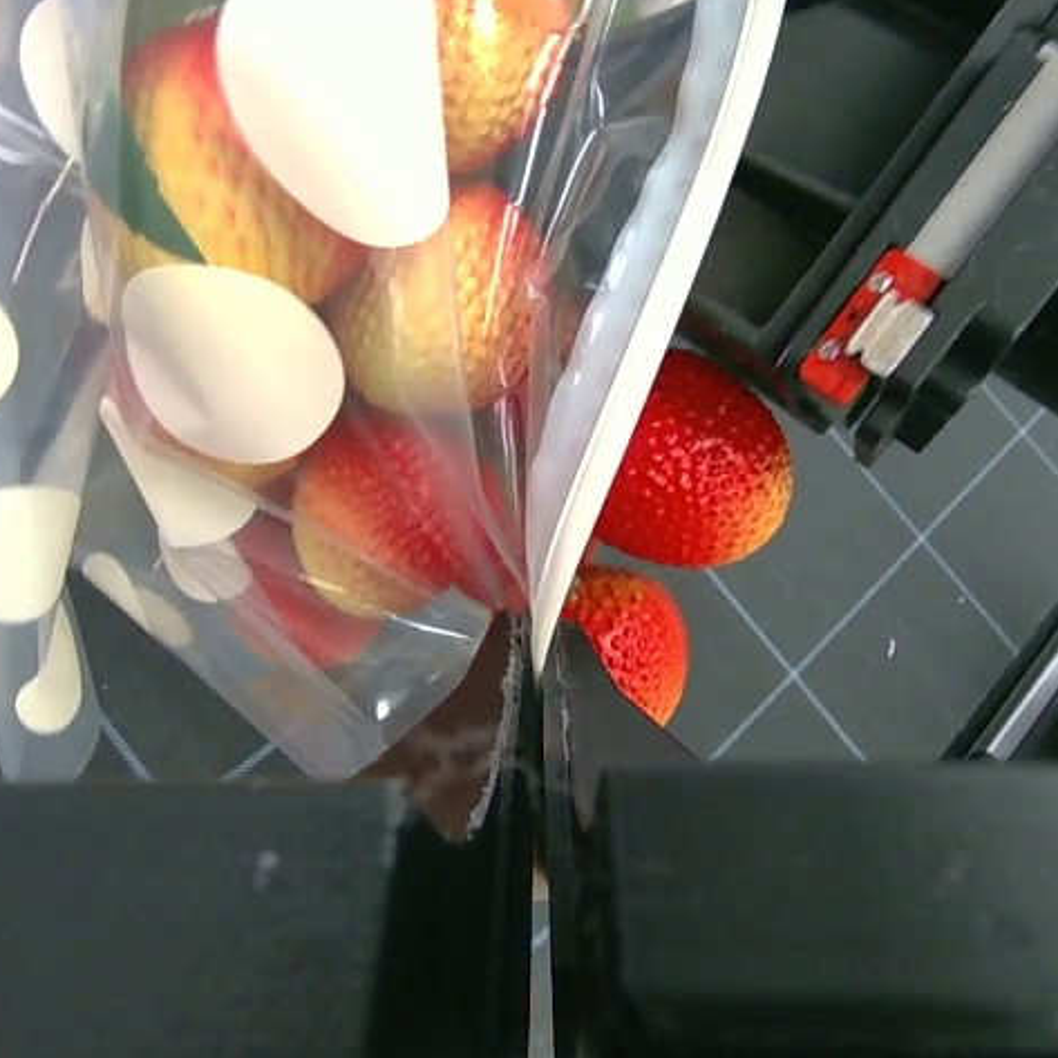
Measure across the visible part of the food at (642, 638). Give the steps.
Actual size ≈ 2.9 cm
Endpoints: (589, 568), (682, 691)
Size in the image = √((682 - 589)² + (691 - 568)²) = 154 px
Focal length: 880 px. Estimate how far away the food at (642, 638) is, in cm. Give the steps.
Distance from the camera = focal length · actual size / size in the image = 880 · 2.9 / 154 = 16.6 cm
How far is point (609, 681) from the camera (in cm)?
11.1
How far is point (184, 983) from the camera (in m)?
0.029
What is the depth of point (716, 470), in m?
0.136
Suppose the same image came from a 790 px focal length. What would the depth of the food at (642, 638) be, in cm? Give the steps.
Distance from the camera = focal length · actual size / size in the image = 790 · 2.9 / 154 = 14.9 cm
